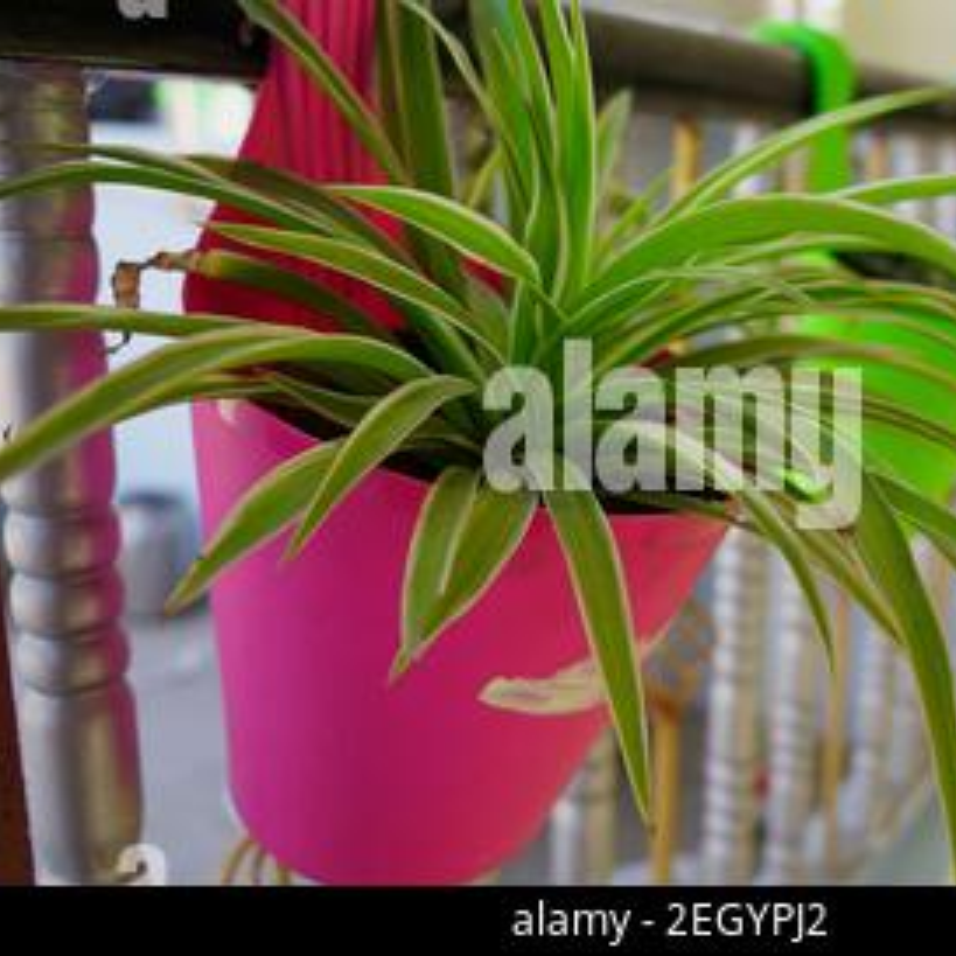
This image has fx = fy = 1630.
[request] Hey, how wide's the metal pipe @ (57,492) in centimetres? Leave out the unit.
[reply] 4
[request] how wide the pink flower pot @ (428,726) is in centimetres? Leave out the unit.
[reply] 13
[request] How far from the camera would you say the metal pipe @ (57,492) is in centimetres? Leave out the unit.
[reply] 55
